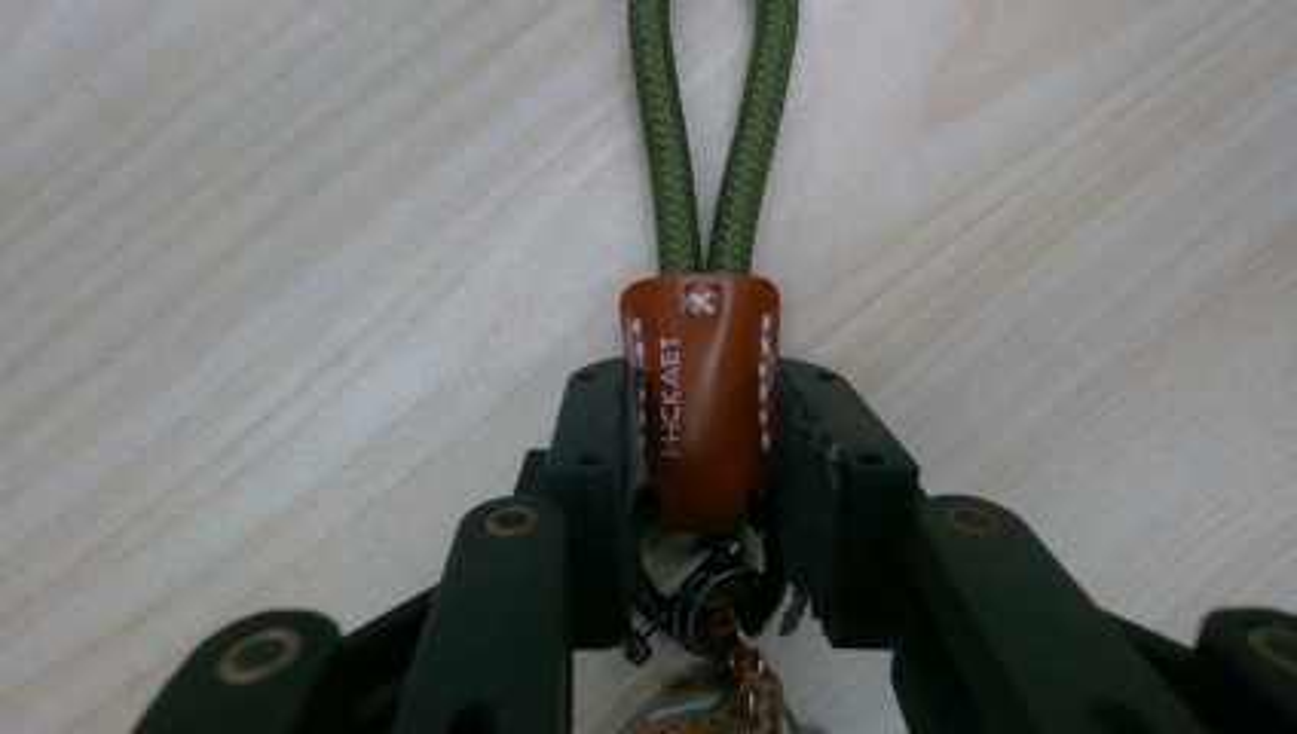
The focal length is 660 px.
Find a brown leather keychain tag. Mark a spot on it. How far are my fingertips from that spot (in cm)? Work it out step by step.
Where the fingertips would meet: at (708, 405), depth ≈ 11.2 cm
Brown leather keychain tag: at (698, 319), depth ≈ 8.6 cm
Forward = object depth - fingertip depth = 8.6 - 11.2 = -2.6 cm
Right of the fingertips ≈ -0.4 cm
Down from the fingertips ≈ -1.3 cm
Distance = √(forward² + right² + down²) = √((-2.6)² + (-0.4)² + (-1.3)²) = 2.9 cm
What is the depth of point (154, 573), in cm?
11.0
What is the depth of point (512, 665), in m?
0.05
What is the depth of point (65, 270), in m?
0.11
